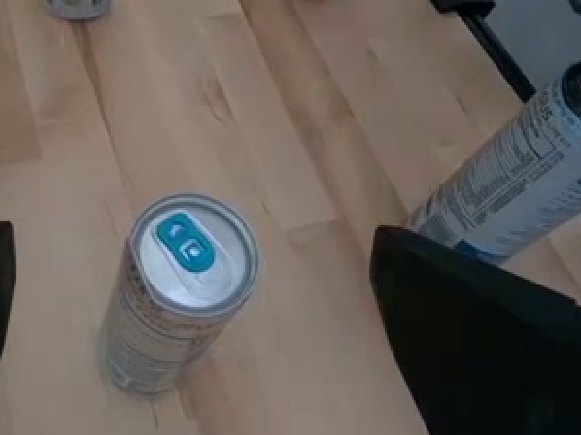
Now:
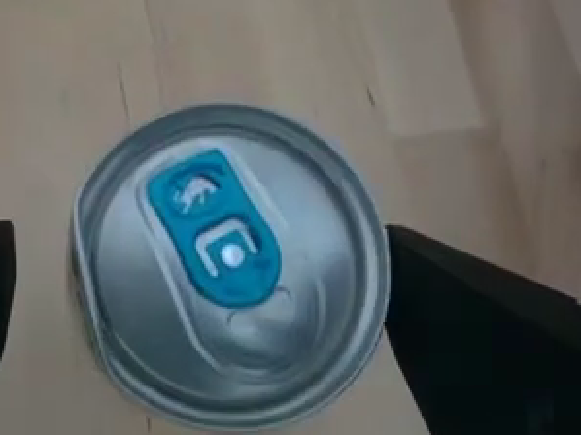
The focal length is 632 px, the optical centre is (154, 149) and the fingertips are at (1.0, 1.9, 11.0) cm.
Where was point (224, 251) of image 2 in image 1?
[191, 250]
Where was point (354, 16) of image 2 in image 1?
[248, 160]
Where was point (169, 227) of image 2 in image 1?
[167, 244]
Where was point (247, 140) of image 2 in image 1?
[194, 209]
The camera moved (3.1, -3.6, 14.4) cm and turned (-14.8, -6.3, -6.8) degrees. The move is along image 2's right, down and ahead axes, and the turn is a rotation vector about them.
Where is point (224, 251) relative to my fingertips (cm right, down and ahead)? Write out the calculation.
Match in image 1: (191, 250)
Lens distortion: small
With the camera's turn undone = (191, 250) rotated by (14.8, 6.3, 6.8) degrees = (258, 94)
Disparity in y = 94 - 251 = -157 px
Pixels from centre = 94 - 149 = -55 px
Depth = (focal length * move down - pixels from centre * move ahead) / disparity = (632 * (-3.6) - (-55) * 14.4) / (-157) = (-2275.2 - (-792)) / (-157) = -1483.2 / (-157) = 9.4 cm
Right of the camera = (x - centre x) * depth / focal length = (224 - 154) * 9.4 / 632 = 1.0 cm
Down from the camera = (y - centre y) * depth / focal length = (251 - 149) * 9.4 / 632 = 1.5 cm
Offset = (right, down, depth) - fingertips = (1.0, 1.5, 9.4) - (1.0, 1.9, 11.0) = (0.0, -0.4, -1.6) cm
Between the fingers? yes
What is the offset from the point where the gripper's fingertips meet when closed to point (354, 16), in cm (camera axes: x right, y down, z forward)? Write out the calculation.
Match in image 1: (248, 160)
Lens distortion: small
With the camera's turn undone = (248, 160) rotated by (14.8, 6.3, 6.8) degrees = (332, 8)
Disparity in x = 332 - 354 = -22 px
Pixels from centre = 332 - 154 = 178 px
Depth = (focal length * move right - pixels from centre * move ahead) / disparity = (632 * 3.1 - 178 * 14.4) / (-22) = (1959.2 - 2563.2) / (-22) = -604 / (-22) = 27.5 cm
Right of the camera = (x - centre x) * depth / focal length = (354 - 154) * 27.5 / 632 = 8.7 cm
Down from the camera = (y - centre y) * depth / focal length = (16 - 149) * 27.5 / 632 = -5.8 cm
Offset = (right, down, depth) - fingertips = (8.7, -5.8, 27.5) - (1.0, 1.9, 11.0) = (7.7, -7.7, 16.5) cm
Between the fingers? no
